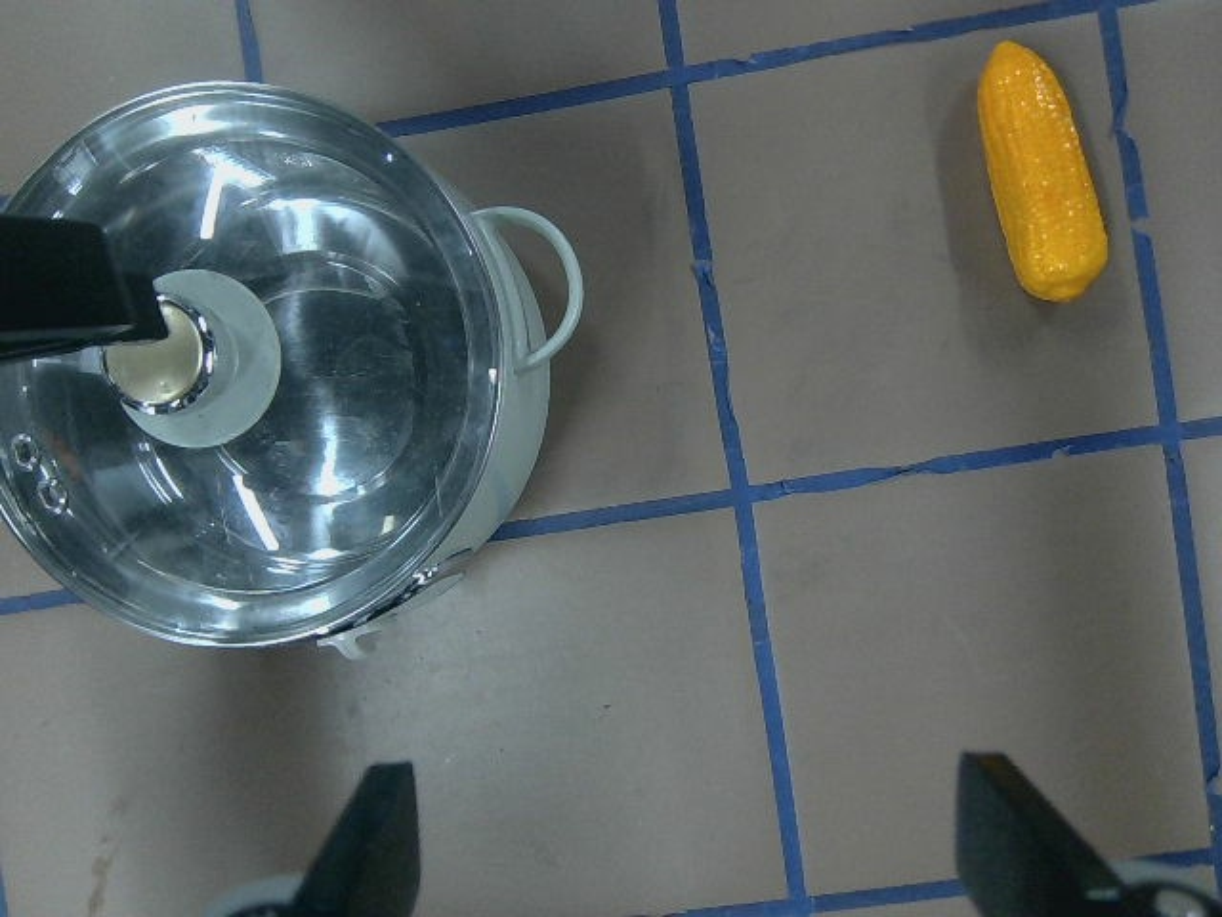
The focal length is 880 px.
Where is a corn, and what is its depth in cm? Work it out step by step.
Pixel: (1041, 169)
Endpoints: (1001, 42), (1074, 299)
Size in pixels = sqrt((1074 - 1001)**2 + (299 - 42)**2) = 267 px
True size ~ 14.0 cm
Depth = focal length * true size / size in pixels = 880 * 14.0 / 267 = 46.1 cm
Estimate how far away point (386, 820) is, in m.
0.128
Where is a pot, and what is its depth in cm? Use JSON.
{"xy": [522, 409], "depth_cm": 42.0}
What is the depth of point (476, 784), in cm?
51.7
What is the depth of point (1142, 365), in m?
0.484
